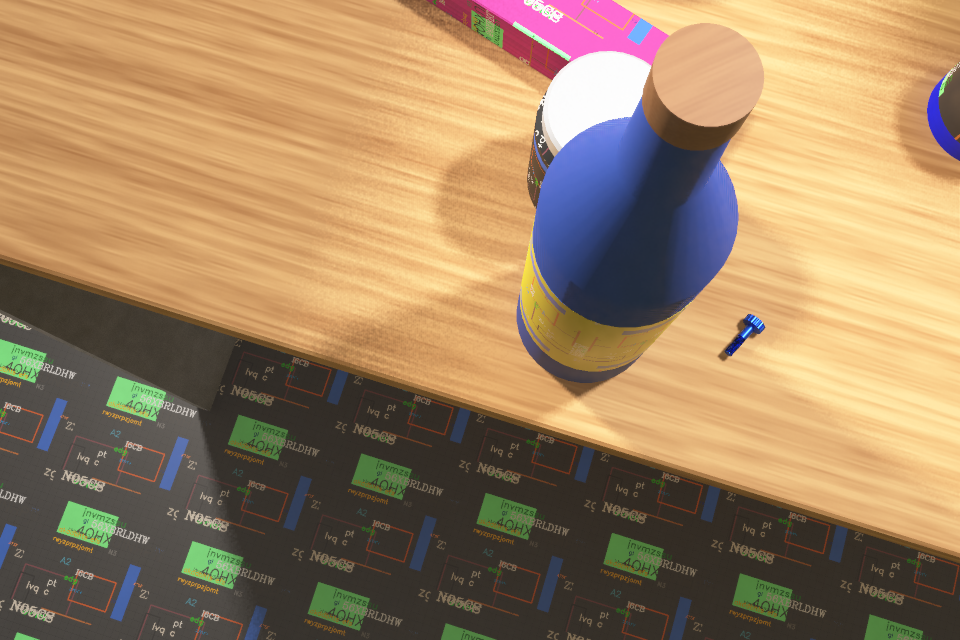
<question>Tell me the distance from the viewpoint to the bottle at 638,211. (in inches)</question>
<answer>About 13.2 inches from the camera.</answer>
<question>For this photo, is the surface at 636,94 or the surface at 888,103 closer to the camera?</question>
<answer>the surface at 636,94</answer>
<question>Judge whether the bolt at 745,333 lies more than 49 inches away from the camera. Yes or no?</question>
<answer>No.</answer>
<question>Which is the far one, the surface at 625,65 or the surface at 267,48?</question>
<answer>The surface at 267,48 sits farther back.</answer>
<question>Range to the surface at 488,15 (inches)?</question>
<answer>I'd say 22.5 inches.</answer>
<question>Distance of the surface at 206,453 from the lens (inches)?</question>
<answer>56.8 inches or so.</answer>
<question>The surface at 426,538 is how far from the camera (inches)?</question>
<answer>Roughly 56.0 inches.</answer>
